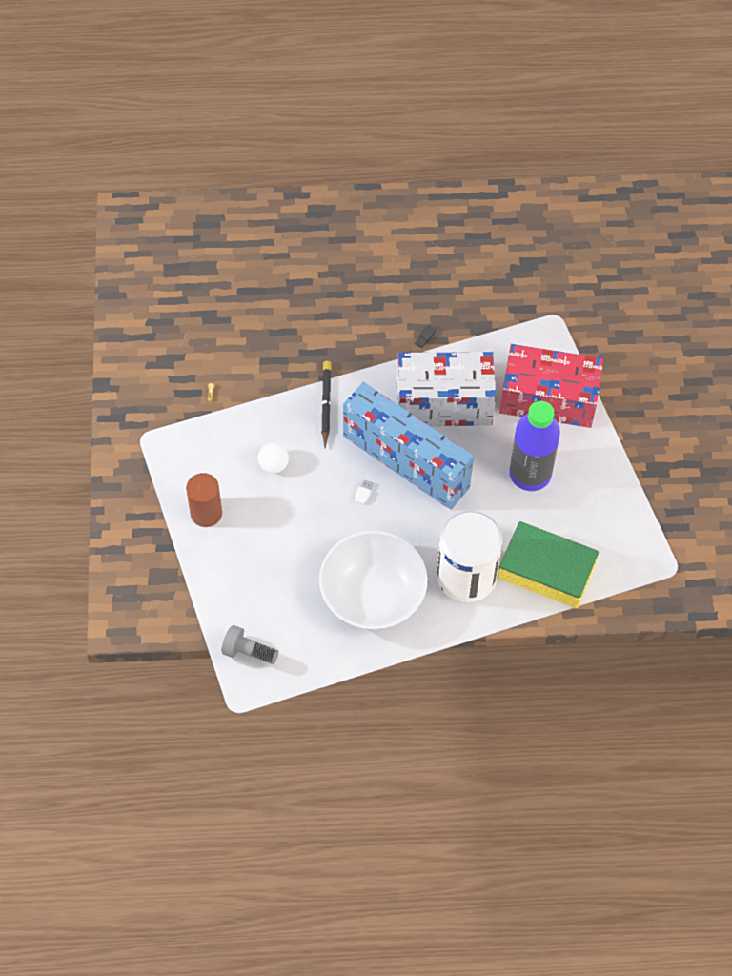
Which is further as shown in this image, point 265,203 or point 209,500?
point 265,203

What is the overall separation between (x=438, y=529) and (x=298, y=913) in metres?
0.735

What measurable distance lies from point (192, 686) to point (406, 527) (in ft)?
2.344

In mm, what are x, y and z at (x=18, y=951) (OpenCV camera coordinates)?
(-507, 677, 2763)

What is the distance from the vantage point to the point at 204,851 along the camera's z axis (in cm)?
283.6

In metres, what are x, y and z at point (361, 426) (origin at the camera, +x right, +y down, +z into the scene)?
(-0.005, -0.077, 2.379)

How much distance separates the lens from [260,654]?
7.444ft

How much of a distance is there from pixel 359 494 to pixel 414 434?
0.112 meters

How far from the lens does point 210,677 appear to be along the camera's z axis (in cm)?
296.8

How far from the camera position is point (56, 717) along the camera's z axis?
9.627ft

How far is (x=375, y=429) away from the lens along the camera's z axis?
235.9 cm

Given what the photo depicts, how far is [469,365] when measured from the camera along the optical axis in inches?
94.77

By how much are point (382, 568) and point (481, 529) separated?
0.516 feet

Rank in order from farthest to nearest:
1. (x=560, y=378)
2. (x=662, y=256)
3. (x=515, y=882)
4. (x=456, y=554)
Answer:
(x=515, y=882)
(x=662, y=256)
(x=560, y=378)
(x=456, y=554)

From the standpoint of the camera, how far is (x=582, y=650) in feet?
9.826

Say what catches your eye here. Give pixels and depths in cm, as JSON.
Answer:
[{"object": "box", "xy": [407, 445], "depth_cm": 233.5}, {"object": "can", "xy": [469, 556], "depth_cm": 223.8}]

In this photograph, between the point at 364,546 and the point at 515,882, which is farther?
the point at 515,882

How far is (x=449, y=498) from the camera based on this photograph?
2.365 metres
